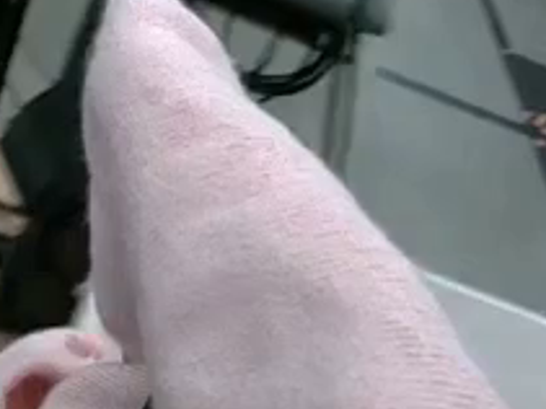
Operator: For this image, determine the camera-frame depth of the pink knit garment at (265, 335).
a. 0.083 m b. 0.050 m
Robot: a. 0.083 m
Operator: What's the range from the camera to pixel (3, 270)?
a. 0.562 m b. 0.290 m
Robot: a. 0.562 m
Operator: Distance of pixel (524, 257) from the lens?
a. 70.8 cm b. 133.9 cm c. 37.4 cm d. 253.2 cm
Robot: d. 253.2 cm
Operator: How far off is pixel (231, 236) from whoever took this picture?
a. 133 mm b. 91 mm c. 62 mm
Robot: b. 91 mm
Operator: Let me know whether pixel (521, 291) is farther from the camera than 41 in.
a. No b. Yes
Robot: b. Yes
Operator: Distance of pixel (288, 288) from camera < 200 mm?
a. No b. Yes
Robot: b. Yes
